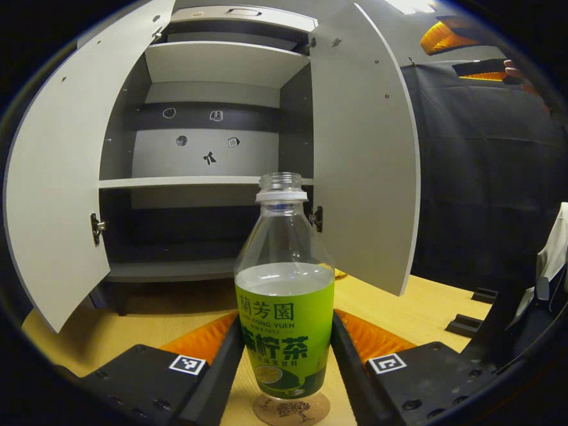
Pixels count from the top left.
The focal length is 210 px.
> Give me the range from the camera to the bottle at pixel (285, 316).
9.2 centimetres
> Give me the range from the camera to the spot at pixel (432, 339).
25.0 centimetres
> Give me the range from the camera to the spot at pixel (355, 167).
34.2 centimetres
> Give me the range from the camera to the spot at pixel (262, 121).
67.6 centimetres
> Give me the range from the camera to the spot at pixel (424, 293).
44.0 centimetres
